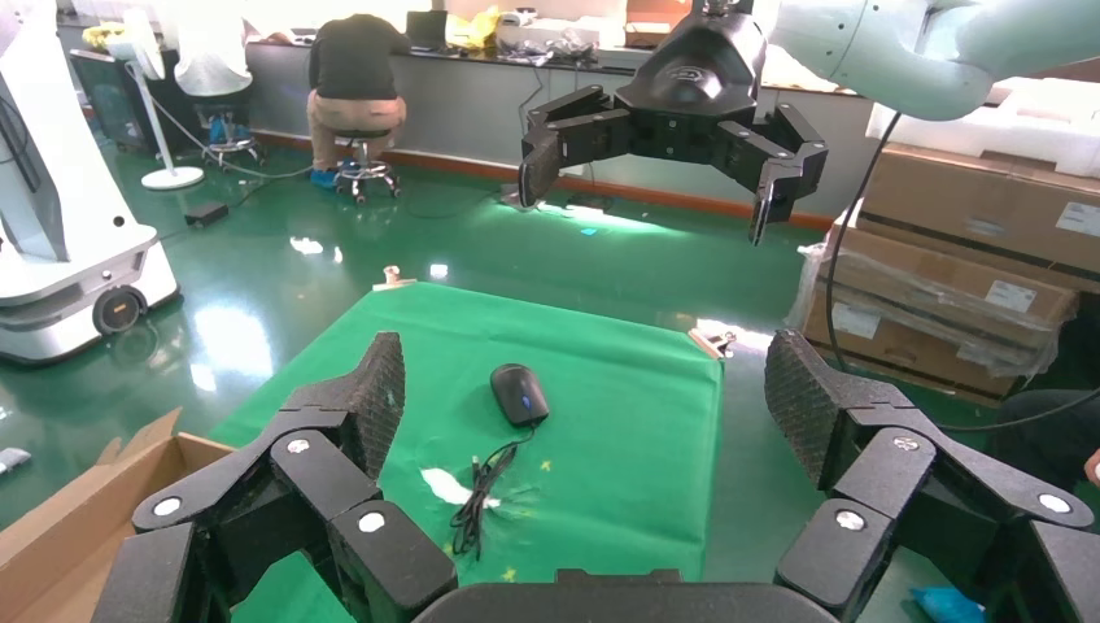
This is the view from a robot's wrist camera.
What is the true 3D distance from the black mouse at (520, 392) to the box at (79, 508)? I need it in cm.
about 44.8 cm
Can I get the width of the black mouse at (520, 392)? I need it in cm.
about 5.7 cm
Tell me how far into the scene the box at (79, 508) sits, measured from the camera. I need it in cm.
about 52.0 cm
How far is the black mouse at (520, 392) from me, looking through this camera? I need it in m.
about 0.701 m
